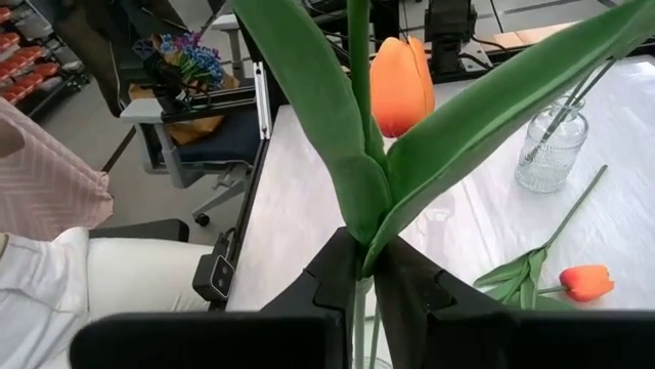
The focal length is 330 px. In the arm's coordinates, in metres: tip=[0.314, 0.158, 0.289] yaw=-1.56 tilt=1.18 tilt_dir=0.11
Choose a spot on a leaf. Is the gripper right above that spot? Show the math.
Leaf: at (285, 32)
Spot straight below the gripper: (364, 243)
Error right in the image ~ -0.007 m
Error up in the image ~ 0.013 m
Image right, in the arm's axes = (cos(yaw), sin(yaw)) = (cos(-1.56), sin(-1.56)) = (0.011, -1.000)
Image up, in the arm's axes = (-sin(yaw), cos(yaw)) = (1.000, 0.011)
Move = error right * image right + error up * image up = -0.007 * (0.011, -1.000) + 0.013 * (1.000, 0.011) = (0.013, 0.007) m
Goal = tip + move = (0.314, 0.158) + (0.013, 0.007) = (0.327, 0.165) m
Distance to move = sqrt(0.013**2 + 0.007**2) = 0.015 m
Lined up (within 0.02 m)? 0.015 < 0.02, so yes
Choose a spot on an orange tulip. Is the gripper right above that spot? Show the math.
Orange tulip: at (585, 278)
Spot straight below the gripper: (364, 243)
Error right in the image ~ 0.195 m
Error up in the image ~ 0.114 m (measured in the arm's xy plane; from this camera angle, the point appears below the landing spot)
Image right, in the arm's axes = (cos(yaw), sin(yaw)) = (cos(-1.56), sin(-1.56)) = (0.011, -1.000)
Image up, in the arm's axes = (-sin(yaw), cos(yaw)) = (1.000, 0.011)
Move = error right * image right + error up * image up = 0.195 * (0.011, -1.000) + 0.114 * (1.000, 0.011) = (0.116, -0.194) m
Goal = tip + move = (0.314, 0.158) + (0.116, -0.194) = (0.430, -0.036) m
Distance to move = sqrt(0.116**2 + (-0.194)**2) = 0.226 m
Lined up (within 0.02 m)? 0.226 >= 0.02, so no
